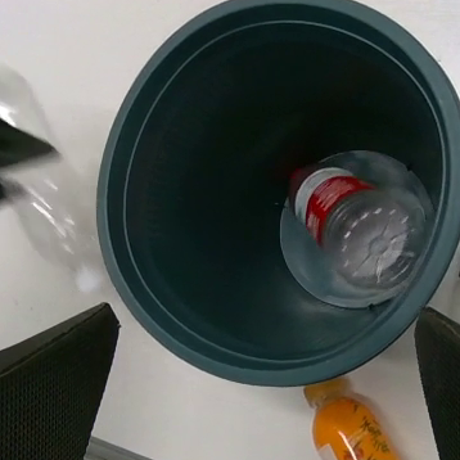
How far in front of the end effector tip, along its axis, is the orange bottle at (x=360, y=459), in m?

0.059m from the fingertips.

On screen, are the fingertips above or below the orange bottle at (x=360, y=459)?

The fingertips appear above the orange bottle at (x=360, y=459) in the image.

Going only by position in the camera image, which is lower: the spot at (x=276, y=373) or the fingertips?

The spot at (x=276, y=373) is lower in the camera image.

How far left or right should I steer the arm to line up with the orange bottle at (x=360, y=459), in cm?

Roughly 7.1cm to the right.

